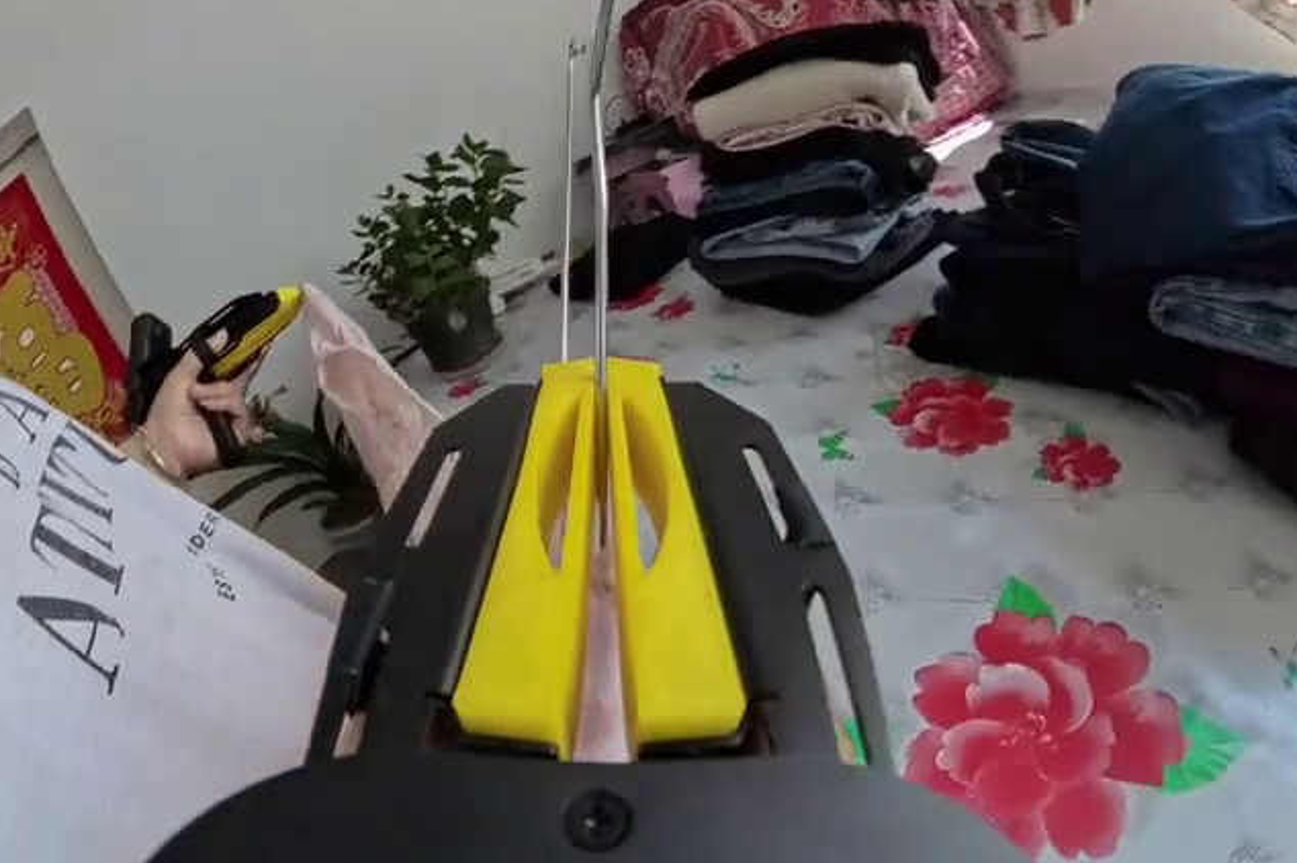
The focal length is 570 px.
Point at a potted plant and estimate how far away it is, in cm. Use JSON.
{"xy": [426, 244], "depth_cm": 107.7}
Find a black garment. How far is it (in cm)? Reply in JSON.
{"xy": [856, 39], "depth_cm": 68.6}
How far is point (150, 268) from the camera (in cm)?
133.6
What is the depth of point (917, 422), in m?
0.591
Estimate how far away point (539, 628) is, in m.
0.068
